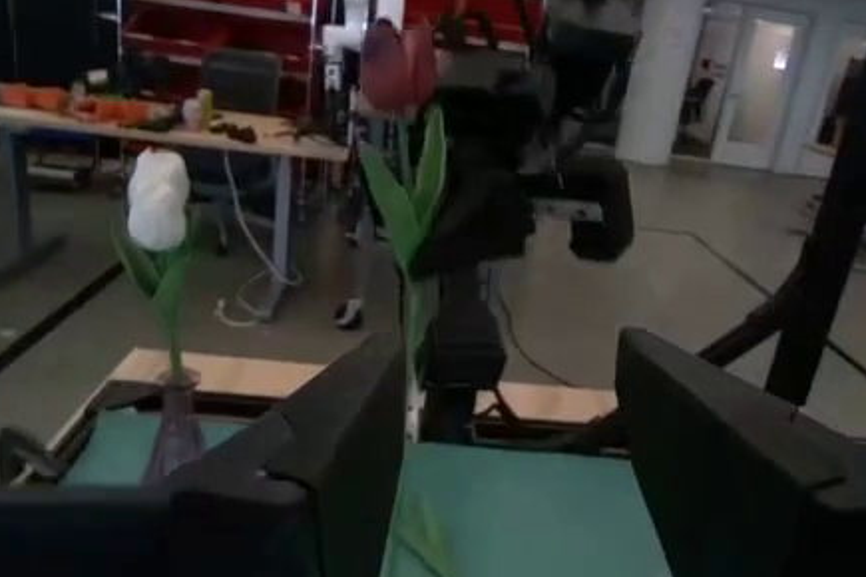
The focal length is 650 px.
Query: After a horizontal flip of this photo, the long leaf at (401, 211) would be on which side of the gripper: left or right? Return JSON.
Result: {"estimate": "right"}
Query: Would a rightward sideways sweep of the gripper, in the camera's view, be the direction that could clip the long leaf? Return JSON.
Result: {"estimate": "no"}
